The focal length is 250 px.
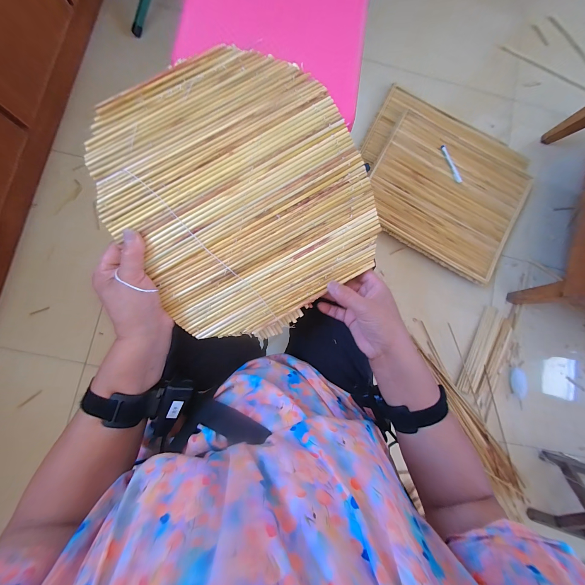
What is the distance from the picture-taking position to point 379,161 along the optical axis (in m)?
0.758

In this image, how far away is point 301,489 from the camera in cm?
20.0

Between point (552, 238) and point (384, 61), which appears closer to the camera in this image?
point (552, 238)

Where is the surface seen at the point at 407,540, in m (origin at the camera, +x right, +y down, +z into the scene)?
(0.083, 0.179, 0.180)

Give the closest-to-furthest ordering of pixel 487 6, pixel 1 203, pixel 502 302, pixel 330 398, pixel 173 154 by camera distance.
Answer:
pixel 173 154
pixel 330 398
pixel 1 203
pixel 502 302
pixel 487 6

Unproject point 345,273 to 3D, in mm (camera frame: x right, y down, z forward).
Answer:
(66, -24, 310)

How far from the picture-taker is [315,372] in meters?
0.372

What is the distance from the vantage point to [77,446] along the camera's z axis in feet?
0.817

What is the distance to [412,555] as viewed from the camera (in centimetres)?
17.2

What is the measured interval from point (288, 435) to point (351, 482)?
72mm

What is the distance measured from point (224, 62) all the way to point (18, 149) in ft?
2.283

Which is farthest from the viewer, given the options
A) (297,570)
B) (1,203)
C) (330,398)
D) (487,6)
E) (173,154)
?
(487,6)

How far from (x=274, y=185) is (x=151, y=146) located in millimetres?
131

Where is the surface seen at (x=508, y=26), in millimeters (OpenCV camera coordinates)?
(767, -946, 885)

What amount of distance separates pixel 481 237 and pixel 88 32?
4.299 feet

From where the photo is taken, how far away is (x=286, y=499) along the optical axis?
7.78 inches

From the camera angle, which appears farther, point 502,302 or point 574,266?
point 502,302

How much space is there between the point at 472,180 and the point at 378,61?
2.206 ft

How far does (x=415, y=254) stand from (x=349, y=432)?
64.0cm

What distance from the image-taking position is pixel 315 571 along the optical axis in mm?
159

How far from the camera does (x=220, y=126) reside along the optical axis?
0.268 meters

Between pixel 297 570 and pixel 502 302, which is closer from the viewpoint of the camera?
pixel 297 570

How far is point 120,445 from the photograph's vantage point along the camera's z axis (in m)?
0.265
